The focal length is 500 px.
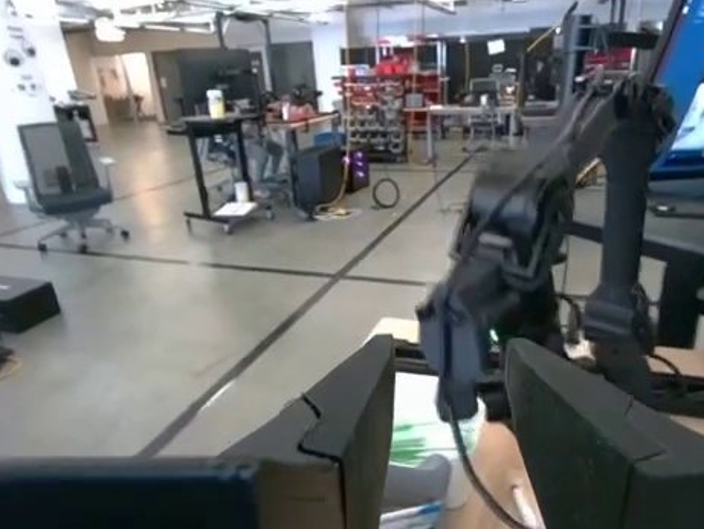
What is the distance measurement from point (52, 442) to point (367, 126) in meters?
4.412

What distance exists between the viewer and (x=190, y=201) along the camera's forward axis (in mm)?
5103

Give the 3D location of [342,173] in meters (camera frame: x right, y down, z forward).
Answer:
(-0.074, -0.879, 4.846)

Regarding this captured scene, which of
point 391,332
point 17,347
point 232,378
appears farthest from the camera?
point 17,347

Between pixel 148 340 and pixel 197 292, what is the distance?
1.835 feet

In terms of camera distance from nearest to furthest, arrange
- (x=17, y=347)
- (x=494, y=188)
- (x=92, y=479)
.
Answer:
(x=92, y=479)
(x=494, y=188)
(x=17, y=347)

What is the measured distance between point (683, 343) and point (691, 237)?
202mm

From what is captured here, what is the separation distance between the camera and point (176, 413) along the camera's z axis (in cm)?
211.8

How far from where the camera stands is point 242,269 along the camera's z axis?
3.507 meters

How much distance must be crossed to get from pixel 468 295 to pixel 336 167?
14.851ft

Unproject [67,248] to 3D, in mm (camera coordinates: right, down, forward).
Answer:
(-2246, -126, 4187)

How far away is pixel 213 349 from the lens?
8.407ft

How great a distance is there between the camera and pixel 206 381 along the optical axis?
7.569 feet

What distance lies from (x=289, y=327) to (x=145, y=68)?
4.302 meters

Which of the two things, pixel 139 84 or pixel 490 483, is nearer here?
pixel 490 483

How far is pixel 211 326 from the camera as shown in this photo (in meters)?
2.791

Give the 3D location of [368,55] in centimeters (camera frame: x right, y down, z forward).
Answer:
(19.8, -229.4, 547.0)

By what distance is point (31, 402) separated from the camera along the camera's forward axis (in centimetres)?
229.2

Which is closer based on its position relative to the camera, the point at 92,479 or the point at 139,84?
the point at 92,479

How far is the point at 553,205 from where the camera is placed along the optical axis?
0.351m

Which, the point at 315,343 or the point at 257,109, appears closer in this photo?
the point at 315,343

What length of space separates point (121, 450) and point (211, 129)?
2619 mm

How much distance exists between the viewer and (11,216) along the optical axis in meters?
5.083
